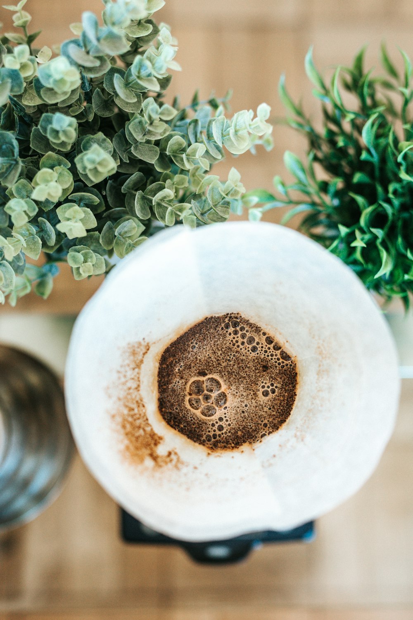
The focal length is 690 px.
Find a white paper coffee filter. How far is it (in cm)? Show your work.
Position in the image: (281, 308)
Endpoints: (68, 363), (397, 395)
Apparent span = √((397 − 68)² + (395 − 363)²) = 331 px
Actual span ≈ 14.1 cm
Depth = focal length × actual span ÷ apparent span = 690 × 14.1 ÷ 331 = 29.4 cm
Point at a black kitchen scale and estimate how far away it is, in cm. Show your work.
Position in the image: (213, 547)
Endpoints: (122, 537), (312, 539)
Apparent span = √((312 − 122)² + (539 − 537)²) = 190 px
Actual span ≈ 13.3 cm
Depth = focal length × actual span ÷ apparent span = 690 × 13.3 ÷ 190 = 48.3 cm
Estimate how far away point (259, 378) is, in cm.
32.4
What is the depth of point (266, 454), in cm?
30.8
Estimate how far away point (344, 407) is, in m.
0.29
